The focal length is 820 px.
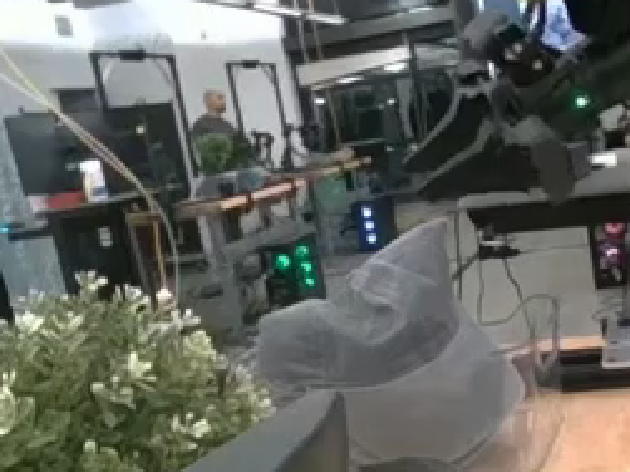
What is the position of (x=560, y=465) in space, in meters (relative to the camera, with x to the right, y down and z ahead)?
(0.190, 0.179, 0.603)

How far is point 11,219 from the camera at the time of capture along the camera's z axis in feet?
15.911

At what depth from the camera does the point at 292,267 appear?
4.700 metres

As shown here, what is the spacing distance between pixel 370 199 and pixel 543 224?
384.1 cm

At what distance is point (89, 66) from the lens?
212.39 inches

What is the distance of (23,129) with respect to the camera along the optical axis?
504.1cm

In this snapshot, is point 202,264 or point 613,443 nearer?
point 613,443

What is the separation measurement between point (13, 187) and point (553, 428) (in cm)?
467.2

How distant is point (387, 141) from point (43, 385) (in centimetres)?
472.7

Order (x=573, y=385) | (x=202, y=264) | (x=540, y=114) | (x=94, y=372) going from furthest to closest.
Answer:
(x=202, y=264)
(x=573, y=385)
(x=540, y=114)
(x=94, y=372)

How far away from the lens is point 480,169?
1.914ft

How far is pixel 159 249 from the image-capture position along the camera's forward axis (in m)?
4.825

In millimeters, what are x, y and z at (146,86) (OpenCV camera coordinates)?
(-980, -898, 5246)

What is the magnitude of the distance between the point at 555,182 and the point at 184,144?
4.757 metres

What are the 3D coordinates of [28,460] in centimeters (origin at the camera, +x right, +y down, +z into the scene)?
(-12.4, 10.0, 38.6)

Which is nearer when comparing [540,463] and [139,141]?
[540,463]

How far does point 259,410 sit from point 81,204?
4519mm

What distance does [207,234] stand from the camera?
4.774 metres

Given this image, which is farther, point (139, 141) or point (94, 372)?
point (139, 141)

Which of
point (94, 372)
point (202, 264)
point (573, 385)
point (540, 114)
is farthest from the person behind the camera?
point (202, 264)

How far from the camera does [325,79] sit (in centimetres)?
511.1

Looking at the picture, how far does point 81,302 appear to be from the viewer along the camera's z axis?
0.439 metres

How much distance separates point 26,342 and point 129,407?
5.8cm
